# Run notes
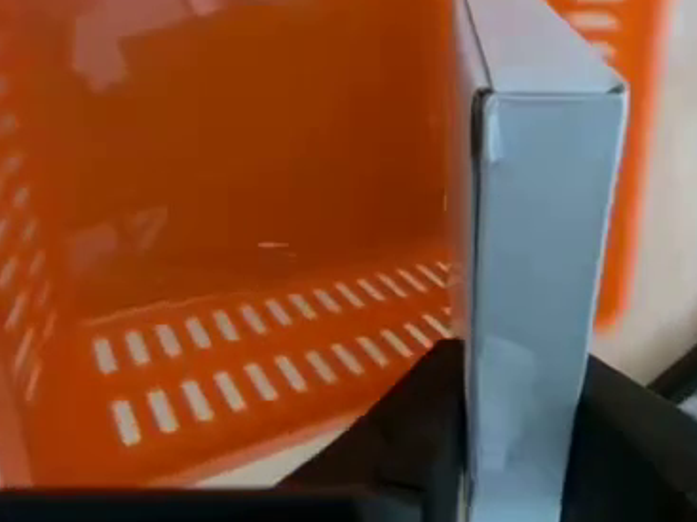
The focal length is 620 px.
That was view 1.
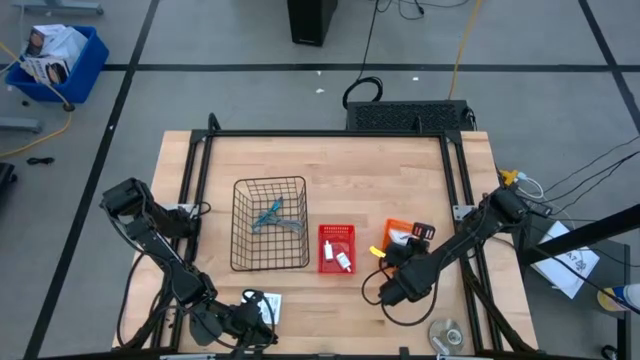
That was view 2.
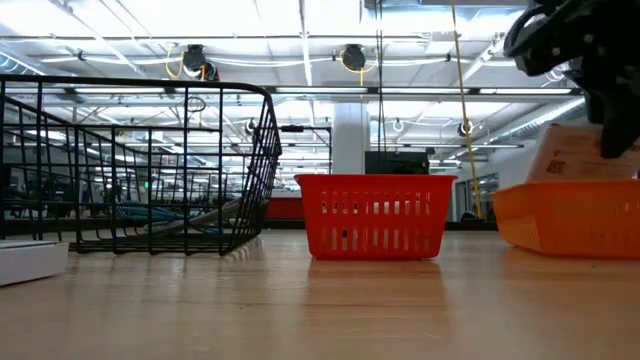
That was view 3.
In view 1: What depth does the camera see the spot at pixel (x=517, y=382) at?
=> around 7.4cm
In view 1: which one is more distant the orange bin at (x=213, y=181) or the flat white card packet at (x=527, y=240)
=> the orange bin
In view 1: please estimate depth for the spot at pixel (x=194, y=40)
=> around 14.9cm
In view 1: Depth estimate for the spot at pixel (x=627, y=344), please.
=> around 27.8cm
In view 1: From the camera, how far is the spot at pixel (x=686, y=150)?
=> around 25.9cm
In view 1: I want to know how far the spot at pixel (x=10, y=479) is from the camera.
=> around 13.1cm
